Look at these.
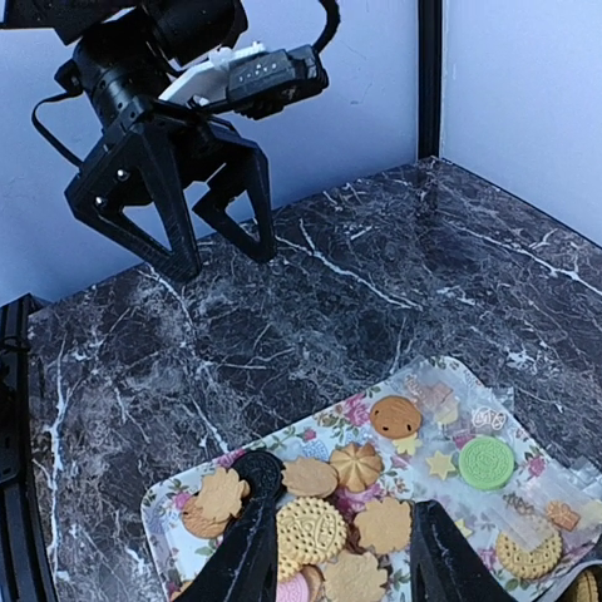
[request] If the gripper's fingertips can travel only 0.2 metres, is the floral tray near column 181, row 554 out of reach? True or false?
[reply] true
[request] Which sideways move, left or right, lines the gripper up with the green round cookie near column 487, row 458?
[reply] right
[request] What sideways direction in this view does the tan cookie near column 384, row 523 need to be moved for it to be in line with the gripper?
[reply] left
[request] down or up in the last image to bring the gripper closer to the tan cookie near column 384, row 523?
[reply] down
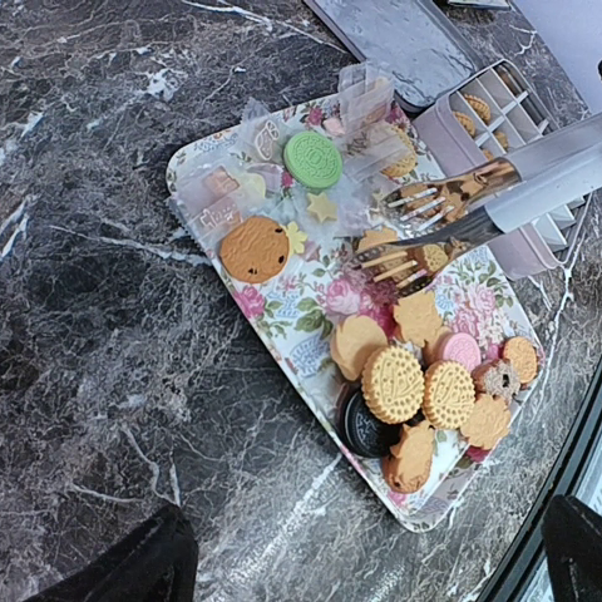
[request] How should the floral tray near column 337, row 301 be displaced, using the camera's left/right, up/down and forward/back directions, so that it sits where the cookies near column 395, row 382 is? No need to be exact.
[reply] 0.04 metres right, 0.05 metres down, 0.02 metres back
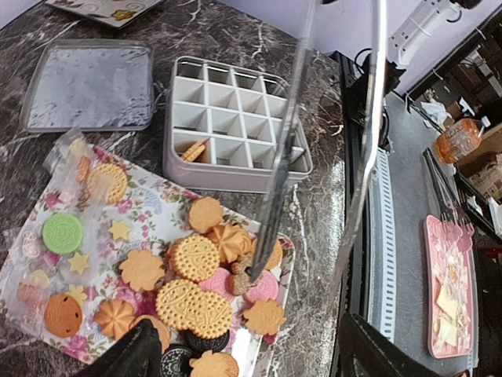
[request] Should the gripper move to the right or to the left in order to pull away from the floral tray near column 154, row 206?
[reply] right
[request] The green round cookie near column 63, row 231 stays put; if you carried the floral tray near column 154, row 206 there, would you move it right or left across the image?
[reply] left
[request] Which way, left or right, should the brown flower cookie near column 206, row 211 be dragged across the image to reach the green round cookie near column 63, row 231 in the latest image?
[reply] left
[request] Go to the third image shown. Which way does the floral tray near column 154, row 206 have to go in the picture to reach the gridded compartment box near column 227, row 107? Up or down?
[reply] up
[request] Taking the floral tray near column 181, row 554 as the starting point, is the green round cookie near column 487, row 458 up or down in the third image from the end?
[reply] up
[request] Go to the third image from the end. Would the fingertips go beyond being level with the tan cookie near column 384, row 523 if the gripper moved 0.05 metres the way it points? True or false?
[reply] false
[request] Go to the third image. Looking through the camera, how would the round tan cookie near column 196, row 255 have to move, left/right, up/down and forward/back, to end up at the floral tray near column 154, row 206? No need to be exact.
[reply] 0.05 metres left, 0.05 metres up, 0.03 metres forward
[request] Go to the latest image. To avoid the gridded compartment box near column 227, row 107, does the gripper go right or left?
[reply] right
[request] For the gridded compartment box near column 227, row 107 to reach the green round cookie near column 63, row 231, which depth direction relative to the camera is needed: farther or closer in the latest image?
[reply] closer
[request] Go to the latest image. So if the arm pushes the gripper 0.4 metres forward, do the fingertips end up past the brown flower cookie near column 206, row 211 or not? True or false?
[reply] true
